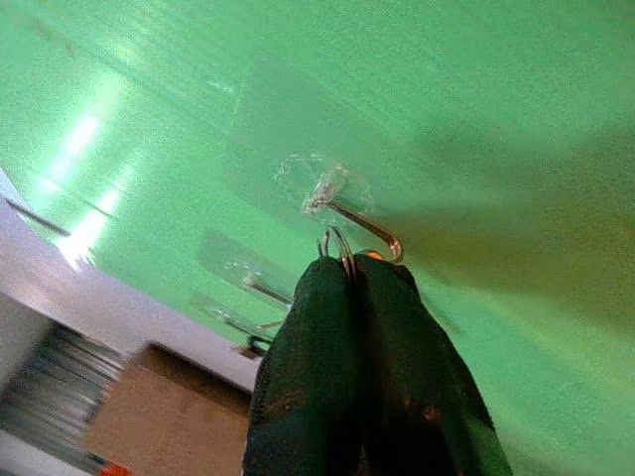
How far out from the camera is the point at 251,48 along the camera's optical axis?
0.239ft

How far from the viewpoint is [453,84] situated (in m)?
0.065

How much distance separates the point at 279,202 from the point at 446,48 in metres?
0.059

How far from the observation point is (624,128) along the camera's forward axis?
61mm

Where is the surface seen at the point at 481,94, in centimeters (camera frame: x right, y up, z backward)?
(2.7, 2.3, -6.5)

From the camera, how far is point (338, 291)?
0.265ft

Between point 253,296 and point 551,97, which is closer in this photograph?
point 551,97

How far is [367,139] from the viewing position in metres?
0.079

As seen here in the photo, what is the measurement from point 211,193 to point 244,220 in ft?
0.043

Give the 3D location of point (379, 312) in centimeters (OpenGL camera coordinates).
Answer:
(1.2, -1.5, -7.7)

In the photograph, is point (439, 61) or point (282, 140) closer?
point (439, 61)

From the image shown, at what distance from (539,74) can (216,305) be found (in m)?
0.214

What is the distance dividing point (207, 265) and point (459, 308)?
10.9 cm

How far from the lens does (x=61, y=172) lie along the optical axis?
161mm

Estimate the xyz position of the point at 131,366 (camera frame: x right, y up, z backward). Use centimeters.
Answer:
(-32.2, -22.7, -69.6)

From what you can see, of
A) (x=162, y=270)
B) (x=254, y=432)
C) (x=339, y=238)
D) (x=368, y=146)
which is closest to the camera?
(x=254, y=432)

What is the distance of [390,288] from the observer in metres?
0.084

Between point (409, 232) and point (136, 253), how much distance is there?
6.85 inches

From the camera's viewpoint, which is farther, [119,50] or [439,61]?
[119,50]

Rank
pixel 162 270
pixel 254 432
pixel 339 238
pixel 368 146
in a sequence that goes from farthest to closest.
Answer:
pixel 162 270 → pixel 339 238 → pixel 368 146 → pixel 254 432

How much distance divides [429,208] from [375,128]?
0.024 m

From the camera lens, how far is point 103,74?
0.307 ft

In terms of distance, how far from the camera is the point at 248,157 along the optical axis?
0.097 meters
